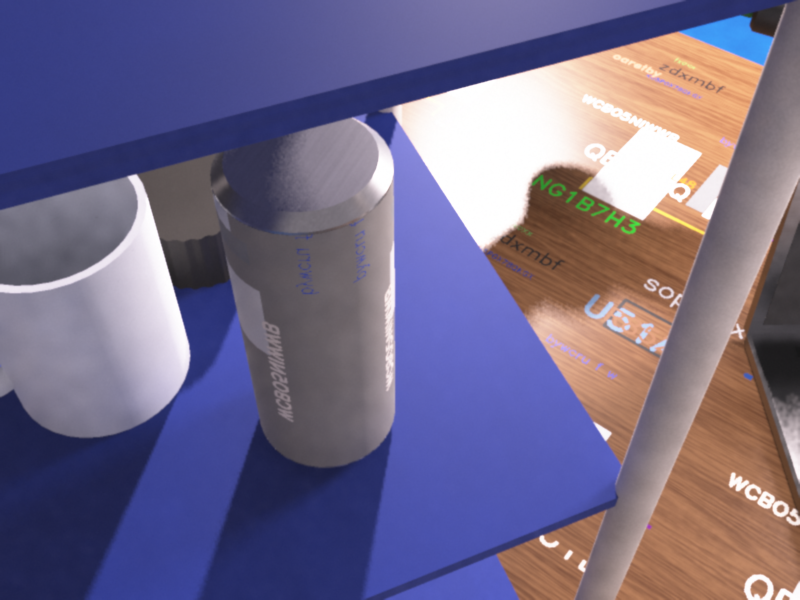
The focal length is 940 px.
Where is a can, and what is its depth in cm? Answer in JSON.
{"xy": [314, 285], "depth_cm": 27.2}
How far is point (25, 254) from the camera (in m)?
0.366
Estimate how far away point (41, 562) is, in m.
0.331
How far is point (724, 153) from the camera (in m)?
0.806
